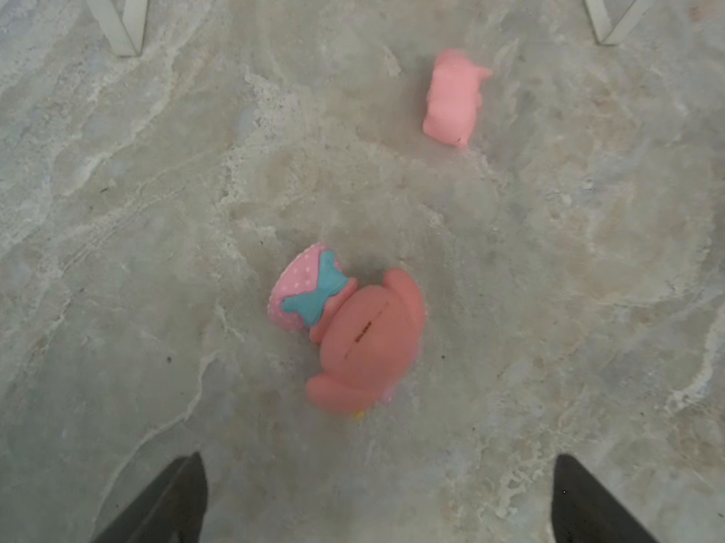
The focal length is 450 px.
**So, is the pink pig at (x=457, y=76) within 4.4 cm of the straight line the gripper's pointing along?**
Nope.

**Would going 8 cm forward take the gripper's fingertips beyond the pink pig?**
Nope.

